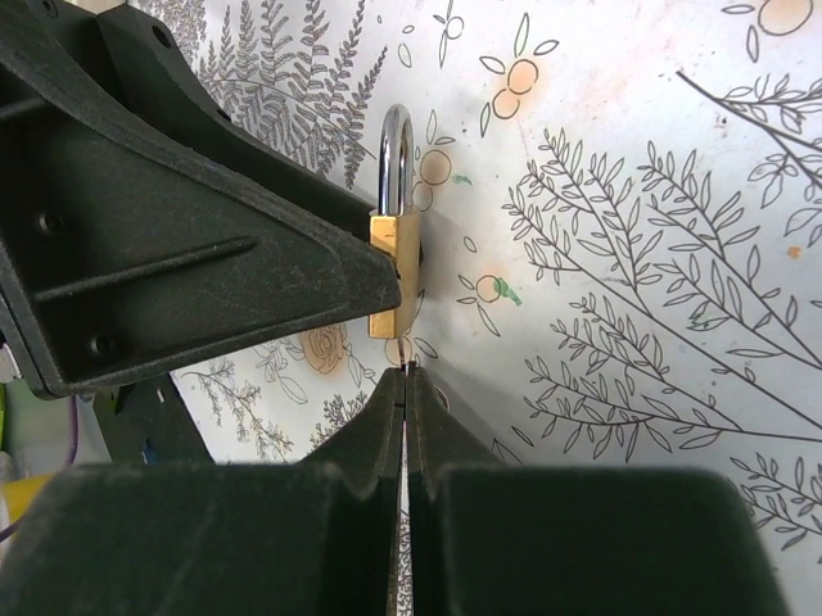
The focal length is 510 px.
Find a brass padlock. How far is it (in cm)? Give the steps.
Position in the image: (394, 223)
Edge pixels: (393, 338), (396, 106)
Apparent size = sqrt((396 - 393)**2 + (338 - 106)**2) = 232 px
Real size ~ 5.7 cm
Depth = focal length * real size / apparent size = 510 * 5.7 / 232 = 12.5 cm
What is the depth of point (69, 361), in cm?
11.4
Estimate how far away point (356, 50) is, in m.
0.181
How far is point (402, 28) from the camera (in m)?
0.165
